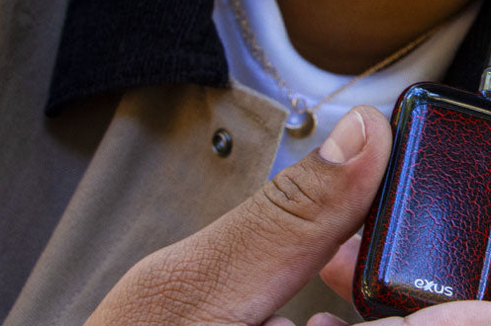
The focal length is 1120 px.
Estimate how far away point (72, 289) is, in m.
0.387
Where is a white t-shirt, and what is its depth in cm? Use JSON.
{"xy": [304, 69], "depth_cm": 42.9}
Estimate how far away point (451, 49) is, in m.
0.444
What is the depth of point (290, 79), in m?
0.427
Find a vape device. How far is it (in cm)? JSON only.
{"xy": [448, 185], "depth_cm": 29.6}
